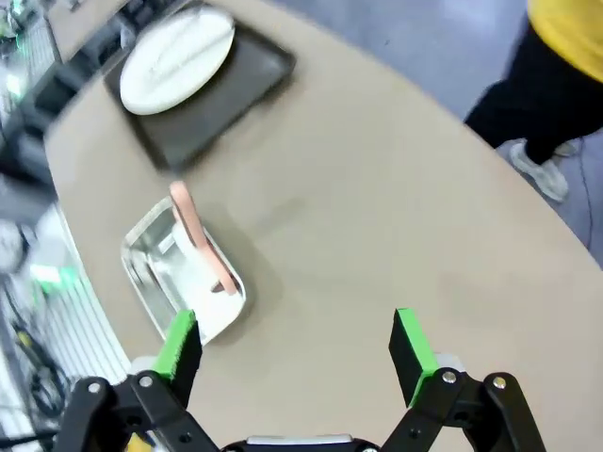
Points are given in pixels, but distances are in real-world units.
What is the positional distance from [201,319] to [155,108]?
36.5 centimetres

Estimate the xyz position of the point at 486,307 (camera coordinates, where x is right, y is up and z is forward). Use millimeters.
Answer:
(217, -89, 357)

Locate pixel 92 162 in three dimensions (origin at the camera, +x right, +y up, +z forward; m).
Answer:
(-0.410, 0.136, 0.568)

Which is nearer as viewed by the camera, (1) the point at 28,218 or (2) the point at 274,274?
(2) the point at 274,274

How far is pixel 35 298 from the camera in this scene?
641 millimetres

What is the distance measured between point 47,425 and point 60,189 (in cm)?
61.9

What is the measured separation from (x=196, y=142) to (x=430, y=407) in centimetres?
50.9

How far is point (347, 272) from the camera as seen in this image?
40.7cm

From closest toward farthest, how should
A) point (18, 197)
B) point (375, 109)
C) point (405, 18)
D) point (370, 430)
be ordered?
point (370, 430), point (375, 109), point (405, 18), point (18, 197)

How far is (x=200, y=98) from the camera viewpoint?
1.742ft

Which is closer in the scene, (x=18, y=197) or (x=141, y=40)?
(x=141, y=40)

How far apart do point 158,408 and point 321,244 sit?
352 millimetres

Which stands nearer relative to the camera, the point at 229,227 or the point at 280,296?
the point at 280,296

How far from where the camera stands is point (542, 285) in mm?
343

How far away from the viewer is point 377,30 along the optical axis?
1.403 m

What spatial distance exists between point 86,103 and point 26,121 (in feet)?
3.607

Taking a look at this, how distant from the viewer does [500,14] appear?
1262 mm

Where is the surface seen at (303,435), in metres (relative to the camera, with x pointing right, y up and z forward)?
(0.001, -0.251, 0.370)

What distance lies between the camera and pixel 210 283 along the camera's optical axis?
44.4cm

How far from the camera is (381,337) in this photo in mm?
379

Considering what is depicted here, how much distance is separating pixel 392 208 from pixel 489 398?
1.128ft

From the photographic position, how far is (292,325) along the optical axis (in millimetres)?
408

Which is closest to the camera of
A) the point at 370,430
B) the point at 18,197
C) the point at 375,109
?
the point at 370,430
